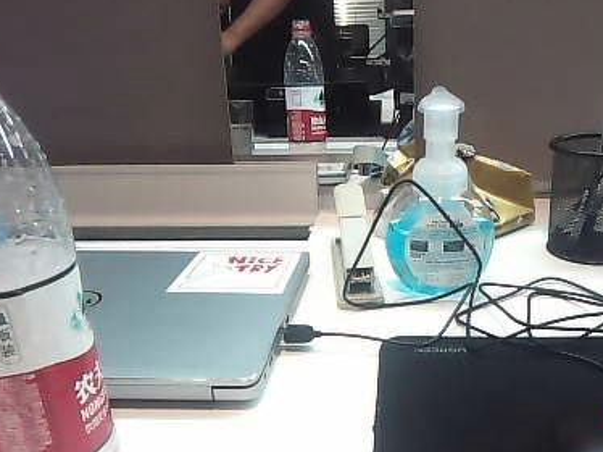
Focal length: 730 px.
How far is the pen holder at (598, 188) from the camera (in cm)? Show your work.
Physical span ≈ 9.7 cm
Edge pixels: (590, 263), (602, 153)
Span in pixels = √((602 - 590)² + (263 - 153)²) = 111 px
Distance = focal length · physical span / span in pixels = 730 · 9.7 / 111 = 63.8 cm
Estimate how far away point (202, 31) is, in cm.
76.3
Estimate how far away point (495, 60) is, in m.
0.757
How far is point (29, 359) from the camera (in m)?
0.317
